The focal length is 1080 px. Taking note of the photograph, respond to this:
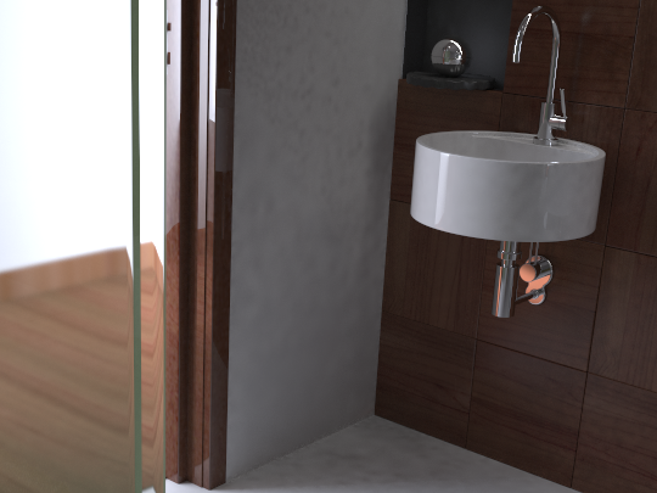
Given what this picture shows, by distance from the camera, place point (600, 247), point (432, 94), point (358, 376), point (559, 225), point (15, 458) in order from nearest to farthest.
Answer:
point (15, 458)
point (559, 225)
point (600, 247)
point (432, 94)
point (358, 376)

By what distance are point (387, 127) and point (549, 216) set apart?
2.32ft

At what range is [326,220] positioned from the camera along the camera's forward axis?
9.01 ft

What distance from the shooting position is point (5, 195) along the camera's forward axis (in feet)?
3.64

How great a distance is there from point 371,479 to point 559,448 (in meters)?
0.48

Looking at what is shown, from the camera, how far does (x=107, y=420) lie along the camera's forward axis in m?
1.28

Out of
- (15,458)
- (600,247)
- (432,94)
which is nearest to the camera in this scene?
(15,458)

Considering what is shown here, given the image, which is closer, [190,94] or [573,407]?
[190,94]

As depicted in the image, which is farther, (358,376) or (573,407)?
(358,376)

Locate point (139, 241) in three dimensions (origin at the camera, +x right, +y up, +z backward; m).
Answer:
(-0.22, 0.01, -1.27)

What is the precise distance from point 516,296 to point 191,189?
800mm

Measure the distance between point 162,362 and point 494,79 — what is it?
63.6 inches

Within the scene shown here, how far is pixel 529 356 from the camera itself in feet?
8.96

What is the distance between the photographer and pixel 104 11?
1165mm

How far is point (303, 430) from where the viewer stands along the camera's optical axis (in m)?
2.85

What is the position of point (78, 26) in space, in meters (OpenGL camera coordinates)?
(-0.26, 0.23, -1.14)

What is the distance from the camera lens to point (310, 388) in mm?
2838

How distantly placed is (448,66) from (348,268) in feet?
1.89

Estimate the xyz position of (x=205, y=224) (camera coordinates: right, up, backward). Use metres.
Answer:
(-0.28, 0.05, -2.44)

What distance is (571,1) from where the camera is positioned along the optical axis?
2.52 meters

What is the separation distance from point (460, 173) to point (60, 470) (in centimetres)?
127

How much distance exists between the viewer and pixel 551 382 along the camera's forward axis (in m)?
2.70

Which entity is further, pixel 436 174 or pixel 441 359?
pixel 441 359
